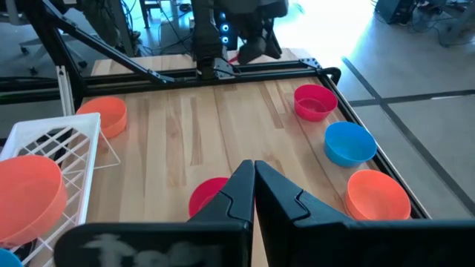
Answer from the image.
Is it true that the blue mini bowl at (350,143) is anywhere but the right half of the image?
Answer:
no
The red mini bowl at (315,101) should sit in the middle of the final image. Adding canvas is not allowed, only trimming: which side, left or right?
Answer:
left
